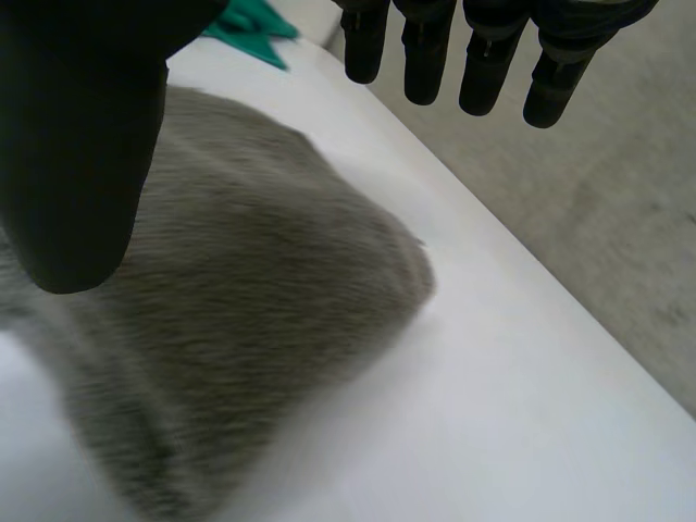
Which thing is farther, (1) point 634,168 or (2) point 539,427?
(1) point 634,168

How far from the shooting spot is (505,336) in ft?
1.211

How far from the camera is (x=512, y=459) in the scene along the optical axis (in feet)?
0.828

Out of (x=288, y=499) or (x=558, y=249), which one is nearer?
(x=288, y=499)

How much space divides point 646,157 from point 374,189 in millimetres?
379

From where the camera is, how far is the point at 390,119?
75.5 cm

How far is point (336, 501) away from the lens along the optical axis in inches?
6.74

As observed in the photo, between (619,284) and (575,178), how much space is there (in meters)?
0.157

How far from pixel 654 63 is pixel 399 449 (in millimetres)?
604

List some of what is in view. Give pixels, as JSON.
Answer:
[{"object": "grey towel", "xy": [239, 326]}]

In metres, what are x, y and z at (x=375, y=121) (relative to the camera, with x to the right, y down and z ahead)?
(0.049, -0.213, 0.670)

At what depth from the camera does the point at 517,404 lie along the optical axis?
0.300 m

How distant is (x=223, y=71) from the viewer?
1.440 feet

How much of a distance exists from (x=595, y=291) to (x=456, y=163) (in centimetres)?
29.3

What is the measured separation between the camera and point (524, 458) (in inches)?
10.25

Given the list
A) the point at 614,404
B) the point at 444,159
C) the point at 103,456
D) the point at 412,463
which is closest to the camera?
the point at 103,456

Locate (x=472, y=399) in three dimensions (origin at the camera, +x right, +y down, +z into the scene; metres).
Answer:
(0.082, 0.091, 0.273)

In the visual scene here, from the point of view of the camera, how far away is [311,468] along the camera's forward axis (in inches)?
6.93
